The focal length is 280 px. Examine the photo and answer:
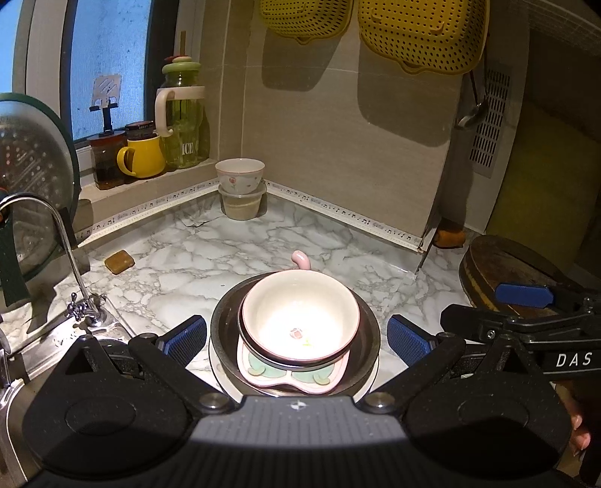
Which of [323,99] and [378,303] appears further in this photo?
[323,99]

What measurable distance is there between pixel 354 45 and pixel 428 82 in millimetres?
159

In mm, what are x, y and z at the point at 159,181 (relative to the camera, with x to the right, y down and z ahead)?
(-291, -145, 532)

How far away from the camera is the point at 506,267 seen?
49.1 centimetres

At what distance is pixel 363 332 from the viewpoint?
1.015 ft

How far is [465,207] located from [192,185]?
0.687 m

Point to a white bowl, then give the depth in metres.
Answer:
(300, 319), 0.315 metres

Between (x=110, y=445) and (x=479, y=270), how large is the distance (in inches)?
22.92

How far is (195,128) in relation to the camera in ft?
1.830

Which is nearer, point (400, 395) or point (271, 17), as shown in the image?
point (400, 395)

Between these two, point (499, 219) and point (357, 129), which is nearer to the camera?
point (357, 129)

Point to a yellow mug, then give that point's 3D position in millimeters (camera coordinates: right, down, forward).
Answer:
(144, 161), at (-307, -179, 489)

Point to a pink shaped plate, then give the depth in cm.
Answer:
(296, 379), 23.7 cm

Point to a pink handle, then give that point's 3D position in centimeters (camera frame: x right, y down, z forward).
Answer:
[301, 259], at (0.4, 1.1, 34.9)

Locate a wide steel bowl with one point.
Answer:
(370, 330)

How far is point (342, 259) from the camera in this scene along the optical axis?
56.2 centimetres

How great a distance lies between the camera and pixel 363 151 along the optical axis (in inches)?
20.30

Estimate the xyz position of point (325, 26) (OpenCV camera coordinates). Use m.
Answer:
(0.051, -0.413, 0.398)

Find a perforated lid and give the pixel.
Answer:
(29,180)

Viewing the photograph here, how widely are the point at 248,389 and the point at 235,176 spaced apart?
0.444 meters

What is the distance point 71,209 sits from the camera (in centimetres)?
36.0

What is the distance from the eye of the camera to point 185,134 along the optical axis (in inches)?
21.32

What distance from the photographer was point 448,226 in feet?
2.155
